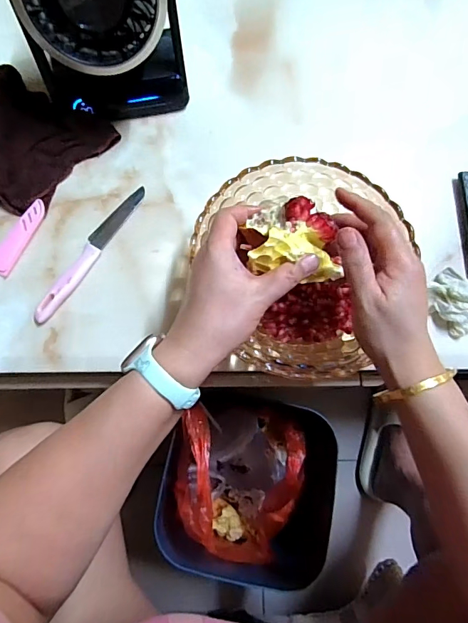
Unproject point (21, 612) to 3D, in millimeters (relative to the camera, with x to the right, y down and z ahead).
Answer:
(-139, 197, 284)

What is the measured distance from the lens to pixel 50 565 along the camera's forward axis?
0.976 feet

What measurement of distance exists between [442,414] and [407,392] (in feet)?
0.091

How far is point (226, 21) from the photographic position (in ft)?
1.805

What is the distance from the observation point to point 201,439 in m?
0.516

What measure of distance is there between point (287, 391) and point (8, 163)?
65.2 cm

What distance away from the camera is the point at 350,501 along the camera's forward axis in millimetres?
848

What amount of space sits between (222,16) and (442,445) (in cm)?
59.5

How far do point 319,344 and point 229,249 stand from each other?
0.166m

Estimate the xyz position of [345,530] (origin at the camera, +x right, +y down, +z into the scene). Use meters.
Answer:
(0.221, 0.431, 0.835)

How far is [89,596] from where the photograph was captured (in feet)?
1.238

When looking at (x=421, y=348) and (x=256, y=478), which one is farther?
(x=256, y=478)

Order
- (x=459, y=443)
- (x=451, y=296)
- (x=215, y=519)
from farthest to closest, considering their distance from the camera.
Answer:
1. (x=215, y=519)
2. (x=451, y=296)
3. (x=459, y=443)

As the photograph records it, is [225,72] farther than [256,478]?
No

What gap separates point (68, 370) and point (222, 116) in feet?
1.215

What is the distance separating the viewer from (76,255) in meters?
0.475

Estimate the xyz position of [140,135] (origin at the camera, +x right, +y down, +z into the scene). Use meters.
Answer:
(-0.120, -0.227, 0.513)

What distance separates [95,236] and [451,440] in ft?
1.350

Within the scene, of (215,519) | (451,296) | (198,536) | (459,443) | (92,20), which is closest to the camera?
(459,443)

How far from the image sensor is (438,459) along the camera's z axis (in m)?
0.314

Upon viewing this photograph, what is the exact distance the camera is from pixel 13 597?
280 millimetres

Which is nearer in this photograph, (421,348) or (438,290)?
(421,348)

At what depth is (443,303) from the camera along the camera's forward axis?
0.462 meters
